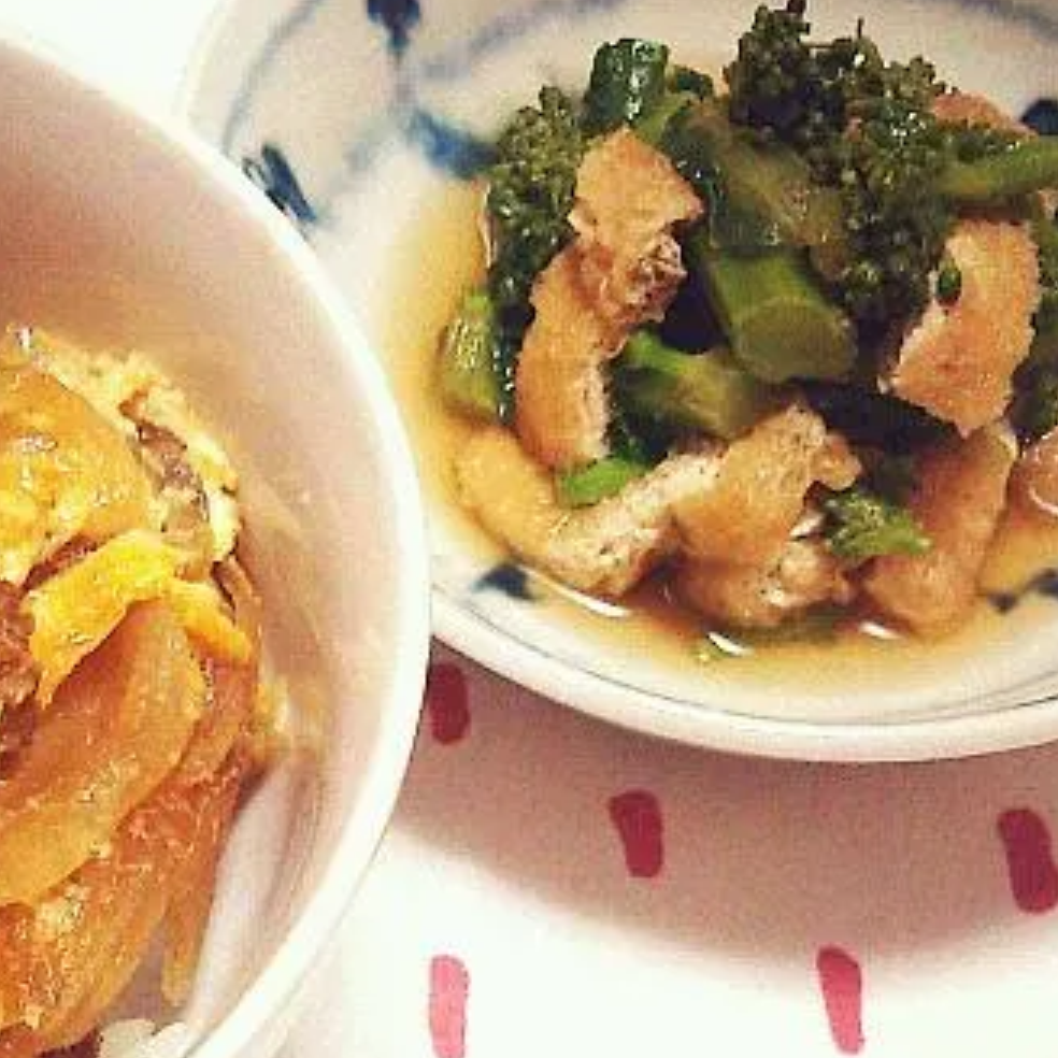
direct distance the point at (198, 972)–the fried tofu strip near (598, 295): 10.8 cm
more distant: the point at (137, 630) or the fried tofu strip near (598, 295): The fried tofu strip near (598, 295)
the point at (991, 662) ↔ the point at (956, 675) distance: 0.4 cm
